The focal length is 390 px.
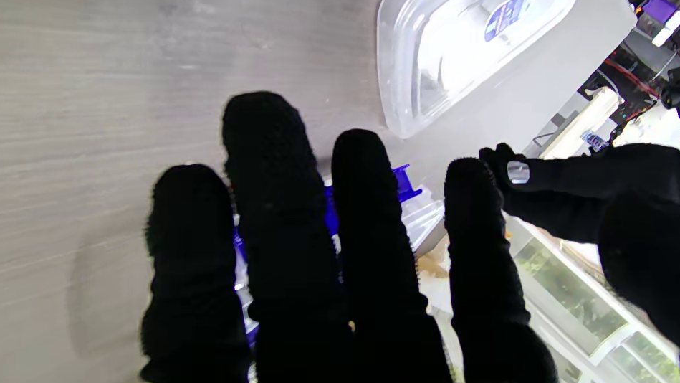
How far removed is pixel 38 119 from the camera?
5.20 inches

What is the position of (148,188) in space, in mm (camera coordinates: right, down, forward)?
(-86, -2, 188)

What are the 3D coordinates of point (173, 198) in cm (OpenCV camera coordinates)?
(-3.5, 0.1, 8.7)

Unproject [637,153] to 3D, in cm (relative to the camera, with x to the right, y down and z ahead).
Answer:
(20.4, -2.6, 24.6)

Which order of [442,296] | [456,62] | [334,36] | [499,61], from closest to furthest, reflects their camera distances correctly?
[334,36] → [456,62] → [499,61] → [442,296]

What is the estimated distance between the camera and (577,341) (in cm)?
100.5

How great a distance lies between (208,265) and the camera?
3.47 inches

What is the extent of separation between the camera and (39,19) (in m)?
0.112

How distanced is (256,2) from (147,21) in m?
0.039

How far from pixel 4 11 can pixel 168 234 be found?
0.246 ft

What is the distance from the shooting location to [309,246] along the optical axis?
78 mm

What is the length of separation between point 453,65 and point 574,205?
0.136m

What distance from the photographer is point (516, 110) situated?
0.564 metres

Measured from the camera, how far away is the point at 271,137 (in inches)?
3.12

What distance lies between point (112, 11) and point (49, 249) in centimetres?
10.9

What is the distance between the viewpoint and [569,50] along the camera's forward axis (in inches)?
20.68

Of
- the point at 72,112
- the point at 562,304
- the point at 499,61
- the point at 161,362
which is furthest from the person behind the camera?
the point at 562,304

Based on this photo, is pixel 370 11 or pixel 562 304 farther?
pixel 562 304

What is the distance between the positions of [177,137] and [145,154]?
14 millimetres

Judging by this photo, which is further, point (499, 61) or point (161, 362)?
point (499, 61)

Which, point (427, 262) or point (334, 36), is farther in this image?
point (427, 262)

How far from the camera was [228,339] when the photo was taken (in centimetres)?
9.2

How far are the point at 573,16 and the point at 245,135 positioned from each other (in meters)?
0.481
